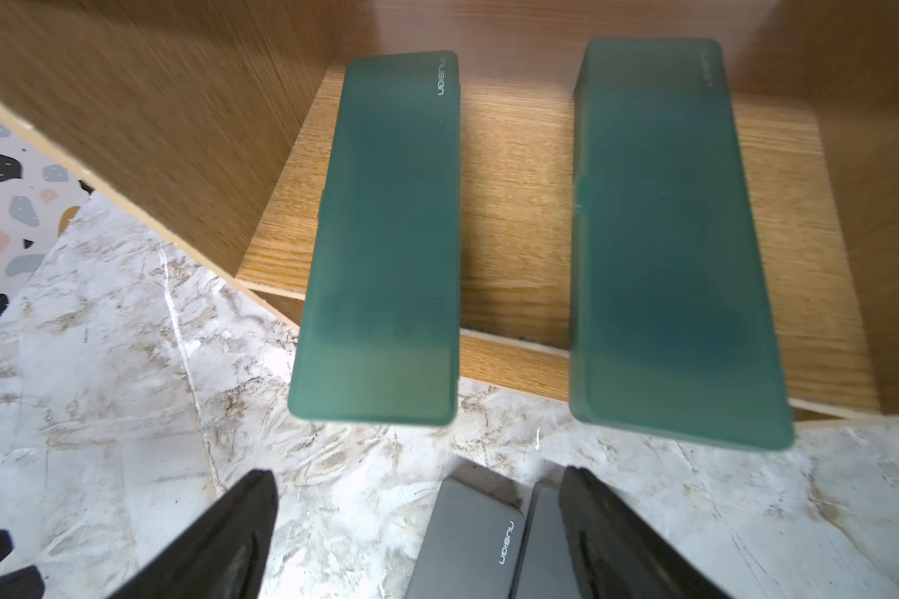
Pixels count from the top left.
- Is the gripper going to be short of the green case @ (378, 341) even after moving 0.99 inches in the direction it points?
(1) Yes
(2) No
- 1
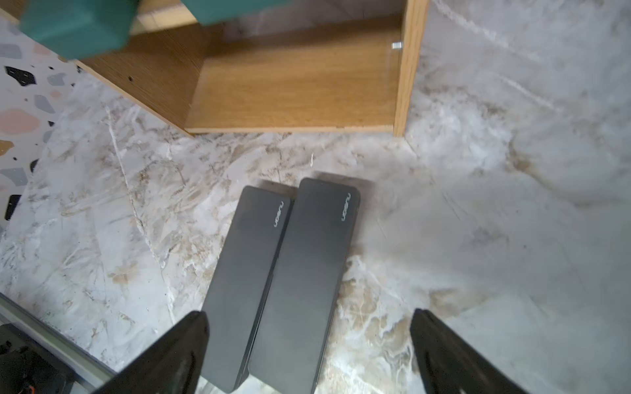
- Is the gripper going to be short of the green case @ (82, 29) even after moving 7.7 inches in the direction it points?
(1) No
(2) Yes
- 1
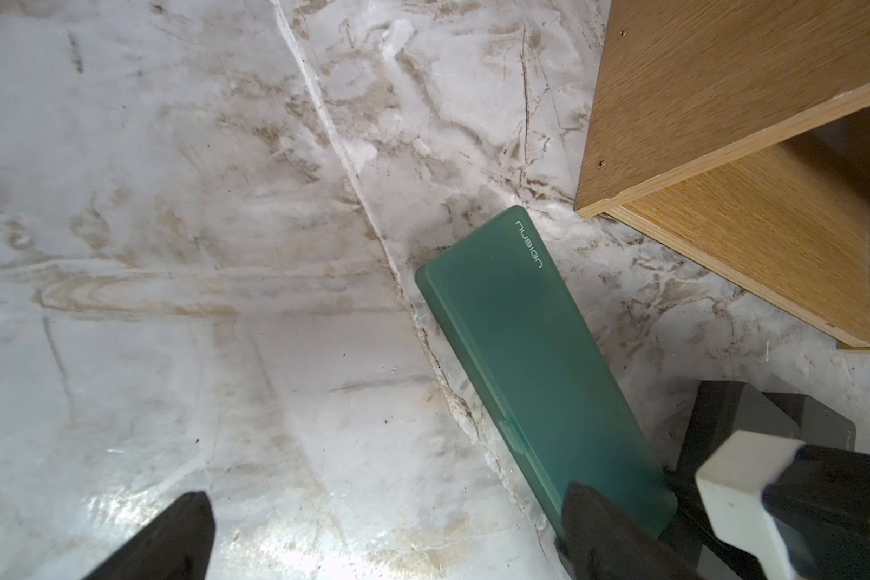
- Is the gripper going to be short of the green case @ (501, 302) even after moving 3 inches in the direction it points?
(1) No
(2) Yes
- 2
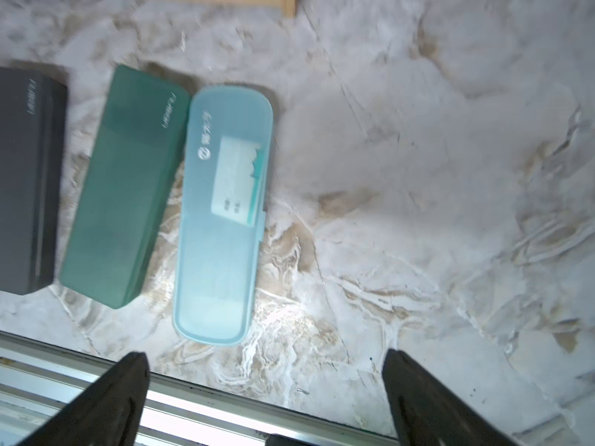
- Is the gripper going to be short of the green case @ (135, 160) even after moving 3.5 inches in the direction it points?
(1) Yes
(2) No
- 1
